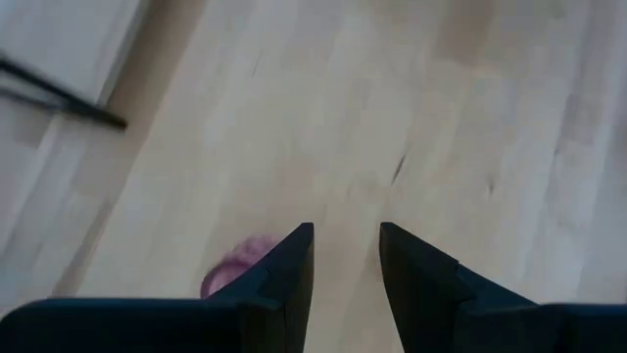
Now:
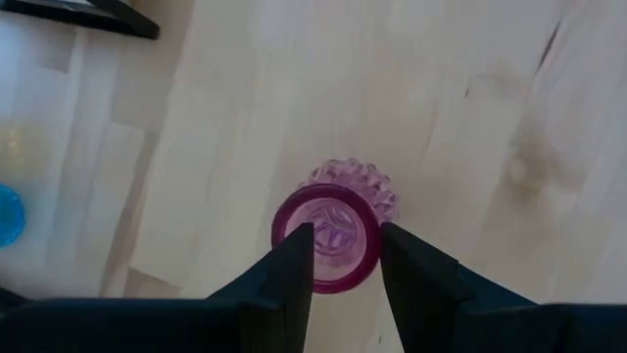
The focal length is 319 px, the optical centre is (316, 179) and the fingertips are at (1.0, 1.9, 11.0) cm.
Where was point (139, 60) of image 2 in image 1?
[105, 146]
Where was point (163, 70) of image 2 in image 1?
[125, 155]
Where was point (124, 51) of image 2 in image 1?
[92, 139]
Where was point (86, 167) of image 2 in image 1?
[39, 229]
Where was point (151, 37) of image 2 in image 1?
[118, 131]
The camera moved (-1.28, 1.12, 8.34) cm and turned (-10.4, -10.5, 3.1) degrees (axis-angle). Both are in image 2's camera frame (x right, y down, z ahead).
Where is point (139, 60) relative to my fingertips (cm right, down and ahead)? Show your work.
Match in image 1: (105, 146)
Lens distortion: small
Corrected for the turn = (105, 146) rotated by (10.4, 10.5, -3.1) degrees = (173, 101)
Parallax in y = 101 − 60 = 41 px
Pixels from centre = 101 − 179 = -78 px
Depth = (focal length × move down − pixels from centre × move ahead) ÷ parallax = (319 × 1.12 − (-78) × 8.34) ÷ 41 = (357.28 − (-650.52)) ÷ 41 = 1007.8 ÷ 41 = 24.6 cm
Right of the camera ≈ -13.8 cm
Down from the camera ≈ -9.3 cm
Offset = (right, down, depth) − fingertips = (-13.8, -9.3, 24.6) − (1.0, 1.9, 11.0) = (-14.8, -11.2, 13.6) cm
Would the fingertips close on that exact spot? no
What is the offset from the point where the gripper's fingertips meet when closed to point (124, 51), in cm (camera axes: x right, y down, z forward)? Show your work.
Match in image 1: (92, 139)
Lens distortion: small
Corrected for the turn = (92, 139) rotated by (10.4, 10.5, -3.1) degrees = (161, 96)
Parallax in y = 96 − 51 = 45 px
Pixels from centre = 96 − 179 = -83 px
Depth = (focal length × move down − pixels from centre × move ahead) ÷ parallax = (319 × 1.12 − (-83) × 8.34) ÷ 45 = (357.28 − (-692.22)) ÷ 45 = 1049.5 ÷ 45 = 23.3 cm
Right of the camera ≈ -14.2 cm
Down from the camera ≈ -9.5 cm
Offset = (right, down, depth) − fingertips = (-14.2, -9.5, 23.3) − (1.0, 1.9, 11.0) = (-15.2, -11.4, 12.3) cm
Would the fingertips close on that exact spot? no
